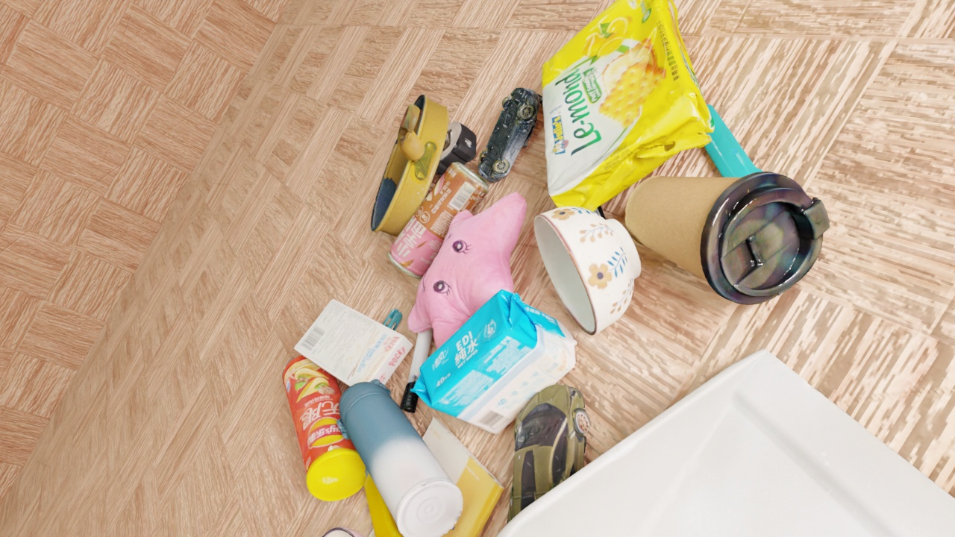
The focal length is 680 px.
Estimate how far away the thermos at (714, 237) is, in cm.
51.4
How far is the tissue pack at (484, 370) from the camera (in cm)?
62.9
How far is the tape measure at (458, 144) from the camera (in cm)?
93.7
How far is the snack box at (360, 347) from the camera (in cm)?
86.3
